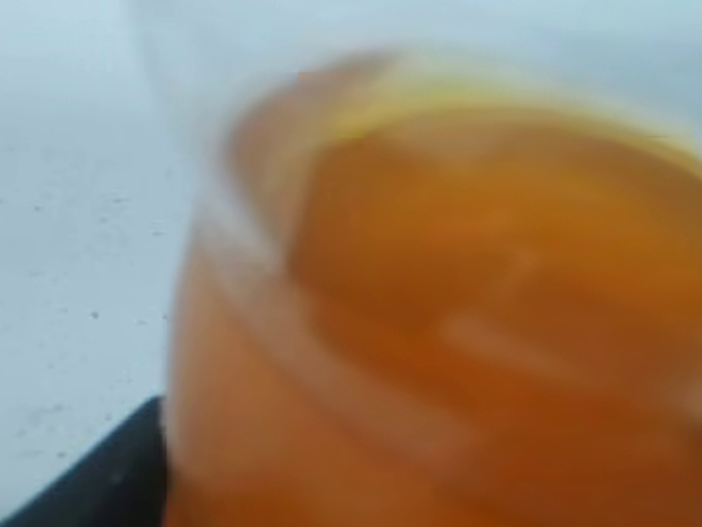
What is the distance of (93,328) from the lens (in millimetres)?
182

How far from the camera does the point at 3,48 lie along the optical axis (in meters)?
0.255

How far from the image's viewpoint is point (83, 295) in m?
0.188

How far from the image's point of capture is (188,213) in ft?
0.694

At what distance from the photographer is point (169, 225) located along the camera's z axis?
0.679 ft

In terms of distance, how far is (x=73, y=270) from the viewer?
19.3cm

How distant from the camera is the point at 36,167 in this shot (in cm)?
21.7

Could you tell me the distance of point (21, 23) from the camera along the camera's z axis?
0.265 metres

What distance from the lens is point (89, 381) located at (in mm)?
172
